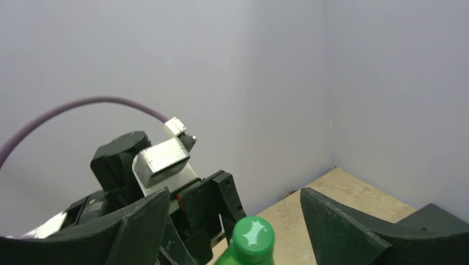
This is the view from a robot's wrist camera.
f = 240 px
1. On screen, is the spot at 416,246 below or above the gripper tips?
Below.
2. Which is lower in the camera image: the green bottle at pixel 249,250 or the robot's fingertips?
The green bottle at pixel 249,250.
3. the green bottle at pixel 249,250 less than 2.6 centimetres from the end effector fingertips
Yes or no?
No.
